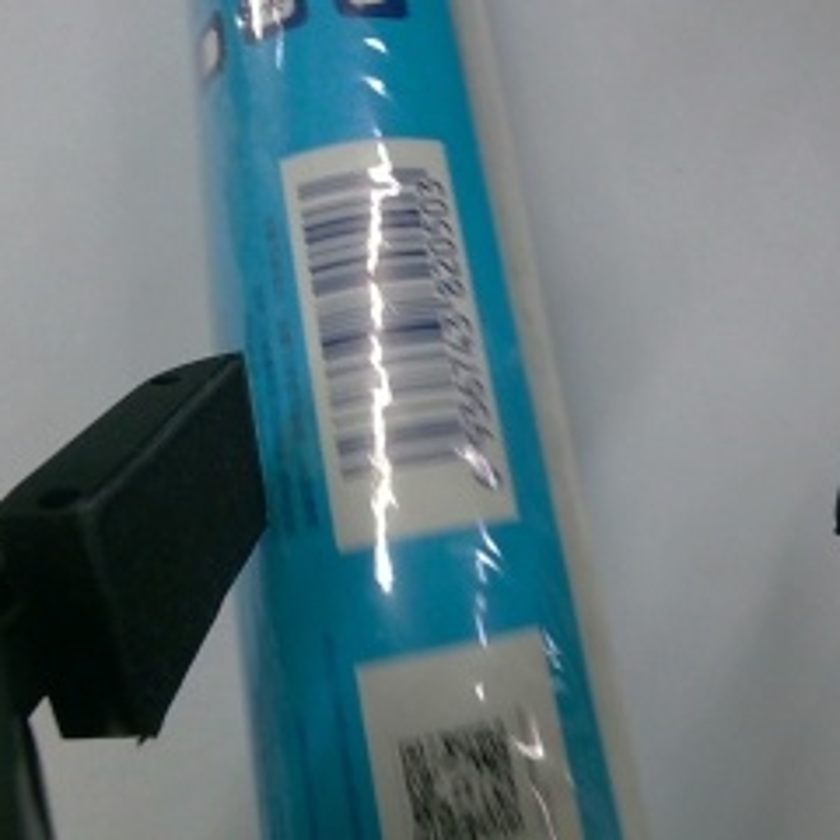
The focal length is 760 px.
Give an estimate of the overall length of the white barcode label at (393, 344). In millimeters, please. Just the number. 59
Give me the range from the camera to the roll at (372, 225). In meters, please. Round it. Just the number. 0.11
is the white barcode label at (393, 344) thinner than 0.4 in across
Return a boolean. False
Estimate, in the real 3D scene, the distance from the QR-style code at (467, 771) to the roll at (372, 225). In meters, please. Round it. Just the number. 0.08
